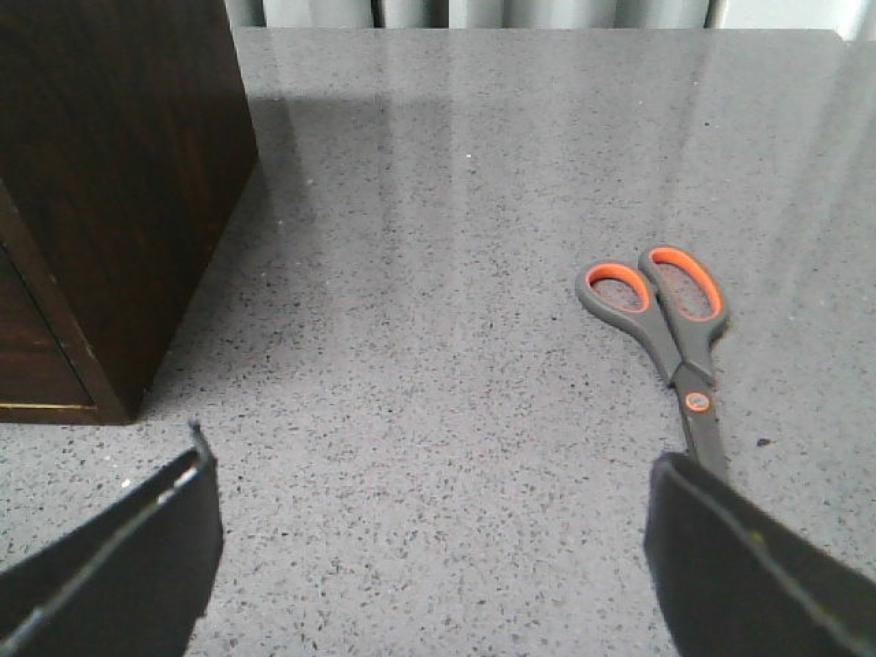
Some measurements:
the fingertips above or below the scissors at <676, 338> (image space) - Below.
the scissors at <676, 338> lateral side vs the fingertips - Right.
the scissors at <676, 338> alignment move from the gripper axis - Right by 12.6 cm / down by 6.5 cm.
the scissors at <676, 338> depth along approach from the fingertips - 22.6 cm.
